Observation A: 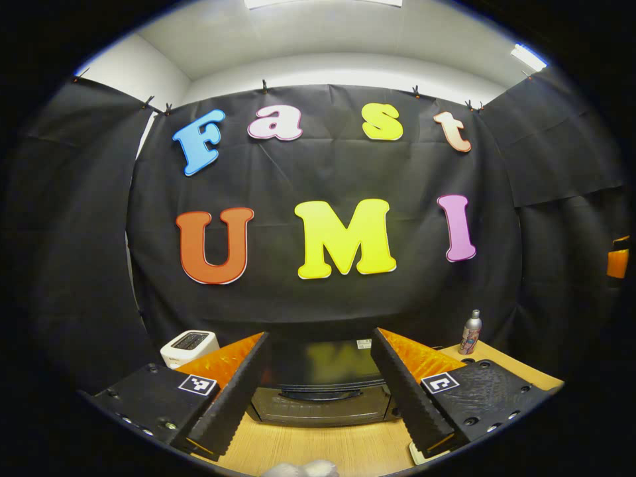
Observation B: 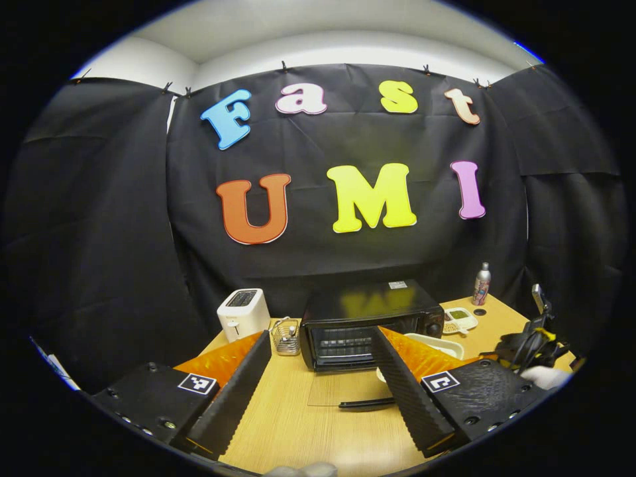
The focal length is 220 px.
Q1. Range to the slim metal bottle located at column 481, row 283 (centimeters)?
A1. Somewhere near 58.8 cm.

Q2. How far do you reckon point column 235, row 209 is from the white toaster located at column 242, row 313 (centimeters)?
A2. I get 47.7 cm.

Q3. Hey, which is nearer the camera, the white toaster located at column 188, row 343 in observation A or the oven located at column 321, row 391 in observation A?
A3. That would be the oven.

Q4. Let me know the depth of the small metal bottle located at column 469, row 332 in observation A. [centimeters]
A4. It's 47.3 cm away.

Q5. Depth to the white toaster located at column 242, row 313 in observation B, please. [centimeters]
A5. Its depth is about 54.4 cm.

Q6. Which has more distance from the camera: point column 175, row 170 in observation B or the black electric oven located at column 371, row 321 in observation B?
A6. point column 175, row 170 in observation B

